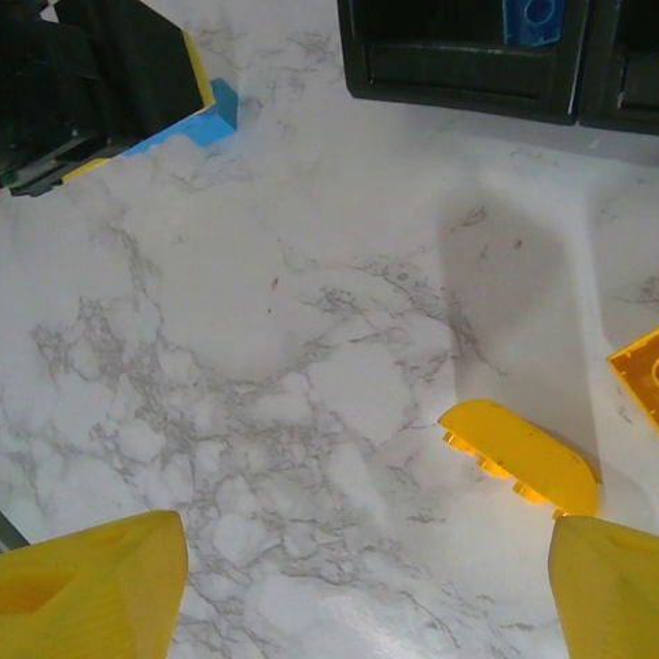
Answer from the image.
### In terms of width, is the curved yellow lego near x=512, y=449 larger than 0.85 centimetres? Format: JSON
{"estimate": true}

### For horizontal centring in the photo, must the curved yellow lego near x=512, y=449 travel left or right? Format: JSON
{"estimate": "left"}

